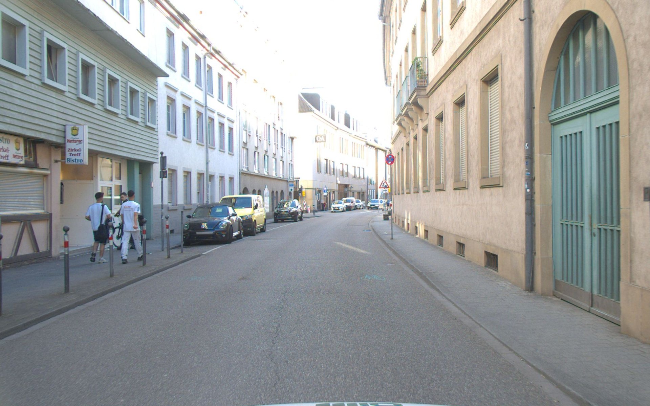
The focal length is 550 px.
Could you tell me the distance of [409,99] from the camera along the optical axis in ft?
69.7

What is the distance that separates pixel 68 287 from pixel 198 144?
765 inches

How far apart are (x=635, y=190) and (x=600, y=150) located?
1402mm

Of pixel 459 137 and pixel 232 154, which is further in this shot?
pixel 232 154

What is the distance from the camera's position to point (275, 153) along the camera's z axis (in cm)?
5015

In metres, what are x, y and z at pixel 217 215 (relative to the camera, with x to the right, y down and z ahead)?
(-4.77, 0.63, 23.03)

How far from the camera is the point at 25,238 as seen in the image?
42.6 feet

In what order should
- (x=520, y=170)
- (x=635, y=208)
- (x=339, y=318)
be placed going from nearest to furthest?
1. (x=635, y=208)
2. (x=339, y=318)
3. (x=520, y=170)

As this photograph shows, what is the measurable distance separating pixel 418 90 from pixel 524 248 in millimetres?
10227

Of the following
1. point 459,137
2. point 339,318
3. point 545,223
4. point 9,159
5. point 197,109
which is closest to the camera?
point 339,318

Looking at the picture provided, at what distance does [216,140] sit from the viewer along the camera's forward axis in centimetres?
3232

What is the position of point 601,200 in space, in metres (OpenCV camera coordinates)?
(3.62, 0.01, 7.30)

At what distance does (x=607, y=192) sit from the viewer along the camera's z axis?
7.21 metres

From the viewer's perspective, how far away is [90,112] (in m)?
16.0

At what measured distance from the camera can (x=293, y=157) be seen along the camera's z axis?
59.1 metres

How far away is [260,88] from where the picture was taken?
145 ft

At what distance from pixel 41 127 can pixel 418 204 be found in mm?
13955

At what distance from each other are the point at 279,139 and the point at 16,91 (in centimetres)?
3996

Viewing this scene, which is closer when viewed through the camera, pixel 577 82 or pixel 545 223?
pixel 577 82

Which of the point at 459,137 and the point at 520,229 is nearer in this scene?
the point at 520,229

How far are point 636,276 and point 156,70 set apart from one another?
19.1m

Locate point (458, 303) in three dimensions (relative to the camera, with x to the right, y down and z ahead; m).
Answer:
(1.98, 1.52, 8.42)

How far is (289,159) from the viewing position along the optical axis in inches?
2249
